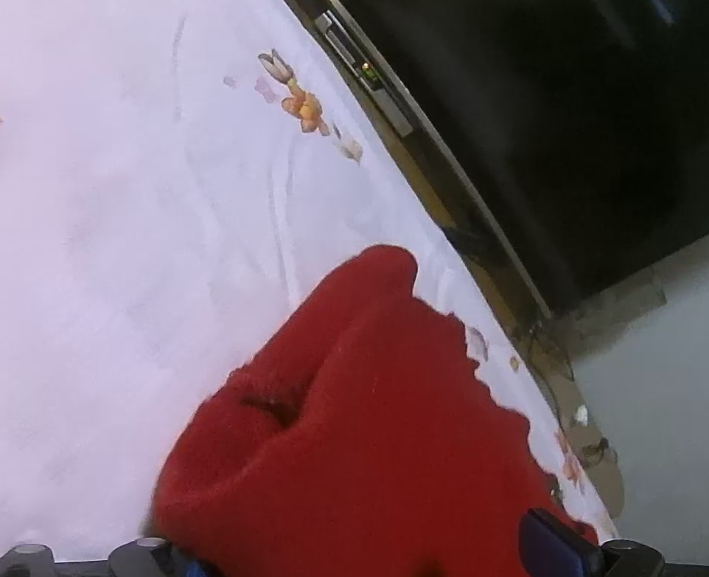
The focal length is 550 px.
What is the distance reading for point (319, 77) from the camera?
367mm

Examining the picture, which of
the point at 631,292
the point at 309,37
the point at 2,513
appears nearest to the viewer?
the point at 2,513

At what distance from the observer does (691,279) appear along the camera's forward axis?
1.085 metres

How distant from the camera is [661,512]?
1212 millimetres

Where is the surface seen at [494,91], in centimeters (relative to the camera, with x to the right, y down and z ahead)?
(23.2, -34.5, 88.1)

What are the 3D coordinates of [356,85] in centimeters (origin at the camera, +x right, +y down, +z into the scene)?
(-0.1, -36.2, 93.5)

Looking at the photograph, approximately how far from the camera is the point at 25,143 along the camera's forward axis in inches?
5.51

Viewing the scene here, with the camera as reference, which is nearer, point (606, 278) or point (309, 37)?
point (309, 37)

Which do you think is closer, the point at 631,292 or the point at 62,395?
the point at 62,395

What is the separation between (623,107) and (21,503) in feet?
3.174

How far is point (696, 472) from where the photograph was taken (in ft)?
3.805

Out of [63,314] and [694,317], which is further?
[694,317]

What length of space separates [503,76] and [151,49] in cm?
78.5

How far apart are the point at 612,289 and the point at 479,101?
44.9cm

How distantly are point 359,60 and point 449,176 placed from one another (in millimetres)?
265

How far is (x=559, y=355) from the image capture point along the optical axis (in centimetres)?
115.9

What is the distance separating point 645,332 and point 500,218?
1.681 ft

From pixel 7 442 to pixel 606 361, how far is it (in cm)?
128.6

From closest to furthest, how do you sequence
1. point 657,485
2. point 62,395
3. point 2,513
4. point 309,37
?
point 2,513, point 62,395, point 309,37, point 657,485

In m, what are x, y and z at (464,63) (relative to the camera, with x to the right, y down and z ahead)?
(0.181, -0.395, 0.882)

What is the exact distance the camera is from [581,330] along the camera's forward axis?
1.066 metres

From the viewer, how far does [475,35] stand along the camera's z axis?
33.96 inches

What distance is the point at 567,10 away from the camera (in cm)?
80.8
